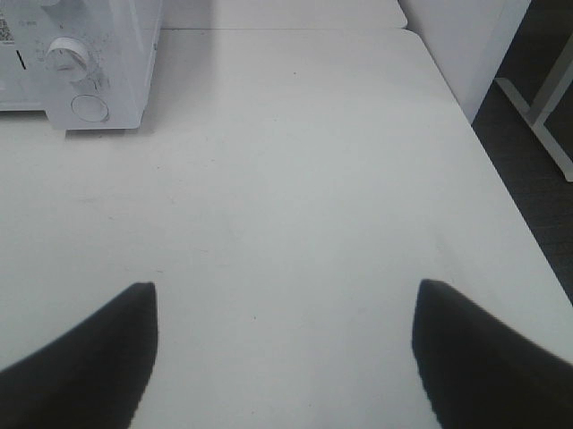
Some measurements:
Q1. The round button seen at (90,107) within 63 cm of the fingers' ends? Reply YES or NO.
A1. YES

